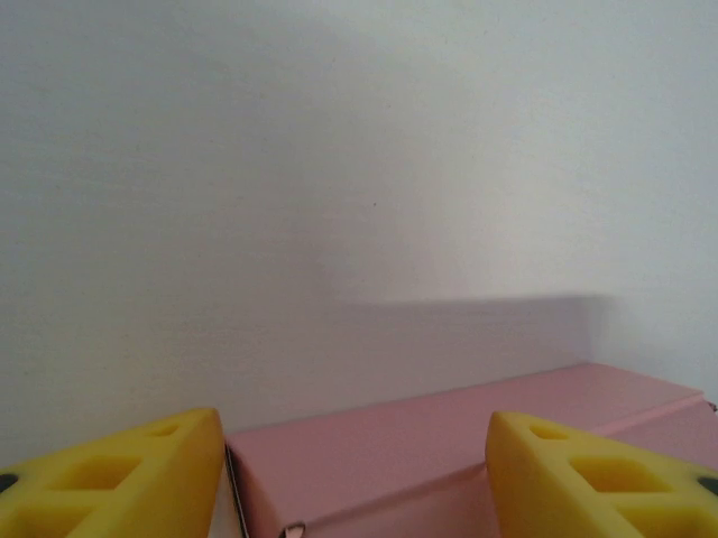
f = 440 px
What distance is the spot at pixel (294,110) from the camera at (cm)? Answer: 10.2 cm
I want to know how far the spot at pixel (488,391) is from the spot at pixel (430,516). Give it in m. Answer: 0.065 m
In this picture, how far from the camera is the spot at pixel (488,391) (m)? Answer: 0.140 m
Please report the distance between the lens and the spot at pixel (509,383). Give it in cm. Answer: 14.9 cm
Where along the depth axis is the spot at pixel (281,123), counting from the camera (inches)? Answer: 4.0 in
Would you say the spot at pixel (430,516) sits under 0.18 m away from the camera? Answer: Yep
